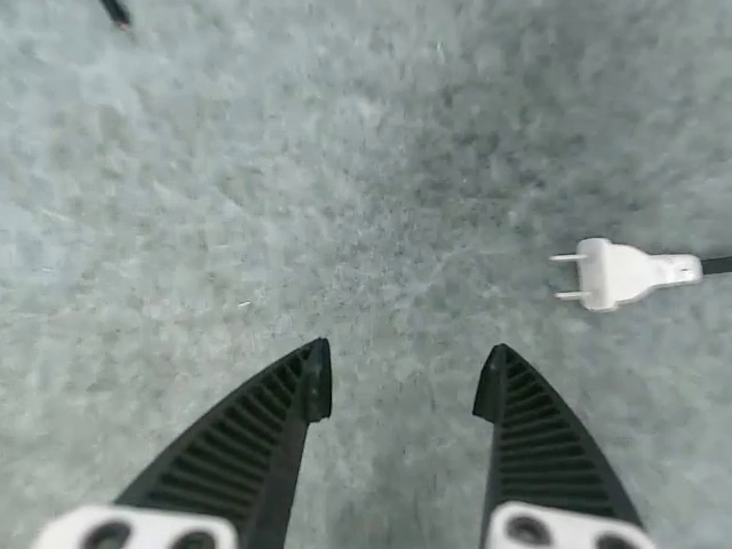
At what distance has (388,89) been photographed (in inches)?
7.12

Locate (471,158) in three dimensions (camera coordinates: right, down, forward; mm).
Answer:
(34, -42, 185)

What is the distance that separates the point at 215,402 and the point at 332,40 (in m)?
0.14

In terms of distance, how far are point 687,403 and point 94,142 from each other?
24.1 cm

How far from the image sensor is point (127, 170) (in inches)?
7.32

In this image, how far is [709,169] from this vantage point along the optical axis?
0.18m

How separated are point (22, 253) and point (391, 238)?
13.7 centimetres

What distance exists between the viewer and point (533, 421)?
0.10 metres

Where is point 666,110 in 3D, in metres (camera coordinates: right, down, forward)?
(0.101, -0.058, 0.181)

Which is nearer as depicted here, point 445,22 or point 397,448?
point 445,22

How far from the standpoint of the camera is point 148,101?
0.18 metres

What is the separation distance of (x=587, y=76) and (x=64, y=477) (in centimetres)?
25.0

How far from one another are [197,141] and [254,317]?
2.63 inches

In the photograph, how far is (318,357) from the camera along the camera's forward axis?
0.12 m

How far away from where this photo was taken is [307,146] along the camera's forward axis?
7.26 inches

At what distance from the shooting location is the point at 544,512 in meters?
0.07

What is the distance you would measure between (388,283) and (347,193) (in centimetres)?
3.6

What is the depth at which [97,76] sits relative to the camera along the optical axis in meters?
0.18

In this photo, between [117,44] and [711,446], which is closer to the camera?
[117,44]

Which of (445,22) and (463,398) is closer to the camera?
(445,22)

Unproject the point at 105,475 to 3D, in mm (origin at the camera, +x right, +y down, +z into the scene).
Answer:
(-108, 80, 206)
